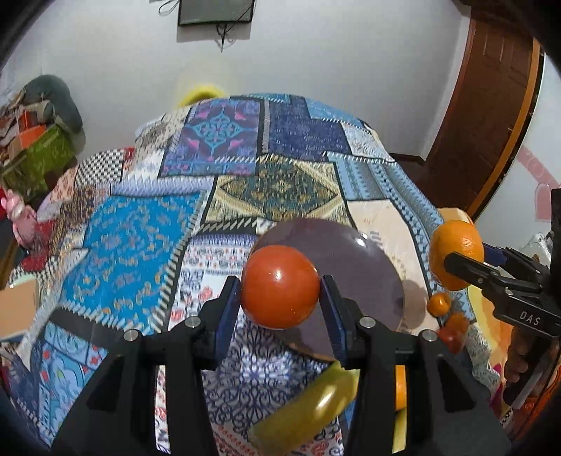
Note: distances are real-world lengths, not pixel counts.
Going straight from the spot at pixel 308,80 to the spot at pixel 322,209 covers 123cm.
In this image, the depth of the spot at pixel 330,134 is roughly 49cm.
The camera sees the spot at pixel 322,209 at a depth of 34cm.
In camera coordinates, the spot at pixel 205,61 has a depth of 91cm.
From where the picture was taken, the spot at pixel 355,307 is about 9cm away.
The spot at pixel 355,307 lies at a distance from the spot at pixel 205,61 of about 135cm.
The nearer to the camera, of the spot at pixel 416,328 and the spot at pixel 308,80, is the spot at pixel 416,328.
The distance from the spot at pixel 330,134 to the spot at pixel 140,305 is 51cm.
